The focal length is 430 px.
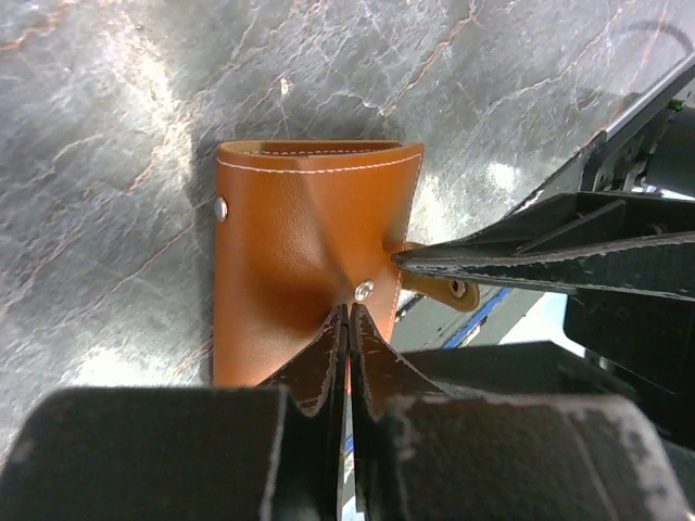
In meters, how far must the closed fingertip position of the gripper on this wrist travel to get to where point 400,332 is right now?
0.081

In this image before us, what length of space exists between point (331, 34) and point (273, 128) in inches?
1.26

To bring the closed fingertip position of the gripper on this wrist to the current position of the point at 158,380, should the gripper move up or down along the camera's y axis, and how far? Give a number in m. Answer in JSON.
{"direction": "down", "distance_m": 0.018}

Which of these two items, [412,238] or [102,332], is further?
[412,238]

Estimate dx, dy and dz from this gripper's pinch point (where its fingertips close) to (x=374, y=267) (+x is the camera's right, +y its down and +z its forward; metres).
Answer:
(0.009, -0.018, 0.001)

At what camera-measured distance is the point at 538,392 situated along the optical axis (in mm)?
132

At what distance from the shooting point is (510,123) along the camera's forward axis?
0.678ft

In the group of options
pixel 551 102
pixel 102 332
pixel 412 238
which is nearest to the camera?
pixel 102 332

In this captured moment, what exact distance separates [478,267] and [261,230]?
0.066 meters

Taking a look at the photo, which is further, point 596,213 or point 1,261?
point 596,213

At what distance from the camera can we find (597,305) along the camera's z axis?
164 mm

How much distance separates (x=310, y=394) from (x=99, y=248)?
0.225 ft

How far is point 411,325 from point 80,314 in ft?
0.514

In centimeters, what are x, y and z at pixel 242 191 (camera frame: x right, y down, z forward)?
(-2.9, -1.9, 11.2)

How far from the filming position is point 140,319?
12.1cm

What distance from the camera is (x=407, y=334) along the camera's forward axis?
0.229 m

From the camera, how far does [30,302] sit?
10.0cm

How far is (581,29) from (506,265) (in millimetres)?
162

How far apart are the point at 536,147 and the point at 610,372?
0.133 metres

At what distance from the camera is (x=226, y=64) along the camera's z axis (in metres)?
0.106

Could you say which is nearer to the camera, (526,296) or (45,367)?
(45,367)

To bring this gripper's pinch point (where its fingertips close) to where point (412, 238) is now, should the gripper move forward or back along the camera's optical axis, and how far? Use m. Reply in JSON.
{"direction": "forward", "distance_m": 0.045}

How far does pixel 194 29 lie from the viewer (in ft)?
0.322

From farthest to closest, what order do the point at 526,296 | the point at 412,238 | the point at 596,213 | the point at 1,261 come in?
the point at 526,296
the point at 412,238
the point at 596,213
the point at 1,261

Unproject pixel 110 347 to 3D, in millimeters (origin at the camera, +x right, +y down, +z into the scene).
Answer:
(-69, 24, 119)

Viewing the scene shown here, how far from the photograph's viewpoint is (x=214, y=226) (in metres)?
0.125

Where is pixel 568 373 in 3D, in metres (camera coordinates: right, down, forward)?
(0.072, 0.038, 0.142)
